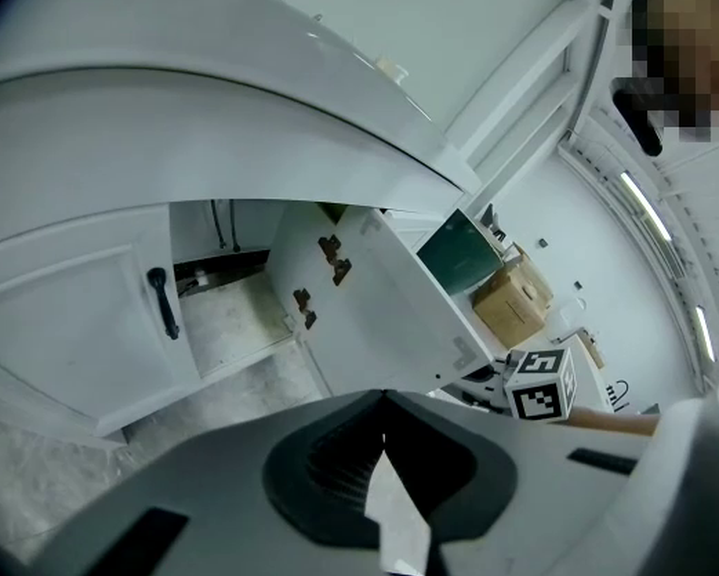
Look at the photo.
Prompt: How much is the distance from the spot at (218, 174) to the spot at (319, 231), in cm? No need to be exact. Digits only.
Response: 30

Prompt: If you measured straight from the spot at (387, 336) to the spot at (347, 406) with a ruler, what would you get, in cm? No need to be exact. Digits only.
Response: 27

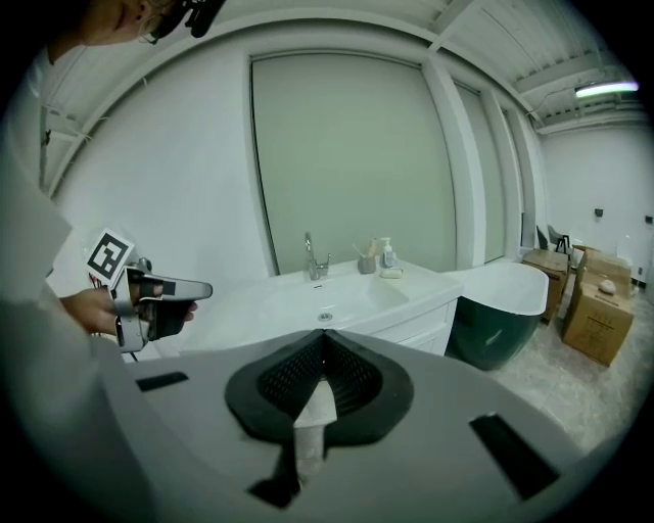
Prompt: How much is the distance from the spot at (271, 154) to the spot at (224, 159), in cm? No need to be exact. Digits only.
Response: 30

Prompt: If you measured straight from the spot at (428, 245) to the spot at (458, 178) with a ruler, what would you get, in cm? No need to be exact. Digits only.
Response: 67

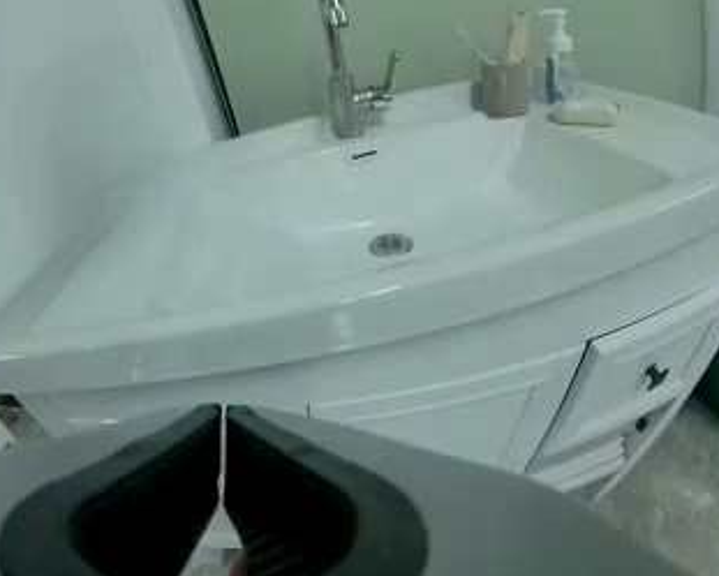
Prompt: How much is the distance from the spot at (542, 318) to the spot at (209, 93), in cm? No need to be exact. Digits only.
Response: 68

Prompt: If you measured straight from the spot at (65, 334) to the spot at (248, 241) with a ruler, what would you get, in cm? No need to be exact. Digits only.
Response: 36

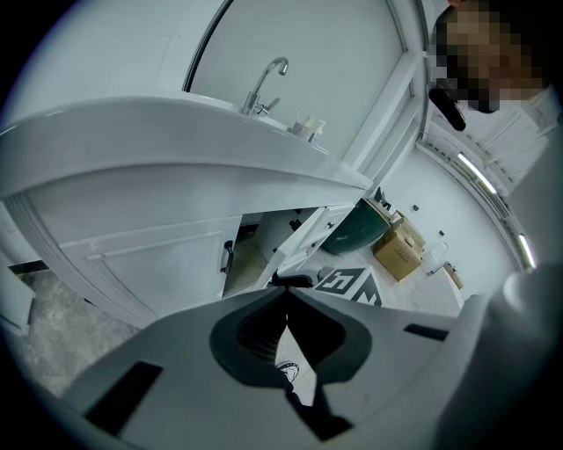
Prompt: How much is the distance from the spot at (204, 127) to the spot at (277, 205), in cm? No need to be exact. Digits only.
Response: 19

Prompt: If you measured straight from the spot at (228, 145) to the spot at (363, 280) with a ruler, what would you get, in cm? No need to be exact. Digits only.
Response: 19

